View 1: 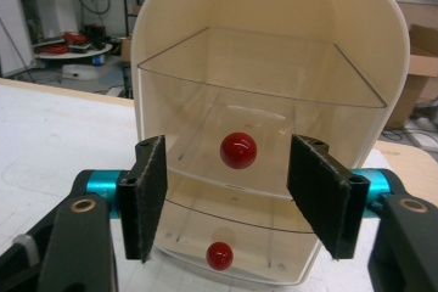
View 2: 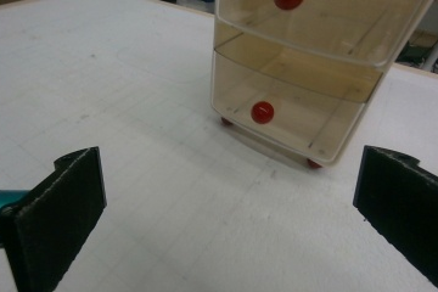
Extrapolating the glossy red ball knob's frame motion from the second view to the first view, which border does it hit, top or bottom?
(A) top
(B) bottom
B

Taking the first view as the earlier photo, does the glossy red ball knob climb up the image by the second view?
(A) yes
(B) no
A

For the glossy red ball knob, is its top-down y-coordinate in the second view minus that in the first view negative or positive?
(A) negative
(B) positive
A

